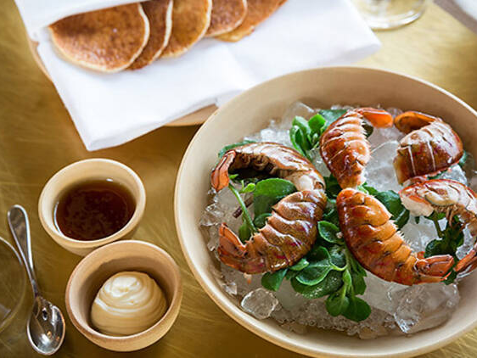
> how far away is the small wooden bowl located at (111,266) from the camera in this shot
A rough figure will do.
Approximately 55 centimetres.
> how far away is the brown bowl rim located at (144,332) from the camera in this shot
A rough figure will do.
Approximately 51 centimetres.
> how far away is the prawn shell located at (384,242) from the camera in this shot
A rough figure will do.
Approximately 50 centimetres.
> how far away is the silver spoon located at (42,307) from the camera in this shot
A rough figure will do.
Approximately 57 centimetres.
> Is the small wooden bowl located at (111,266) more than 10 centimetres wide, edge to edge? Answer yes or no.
No.
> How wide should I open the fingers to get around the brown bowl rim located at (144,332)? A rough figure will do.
Approximately 8 centimetres.
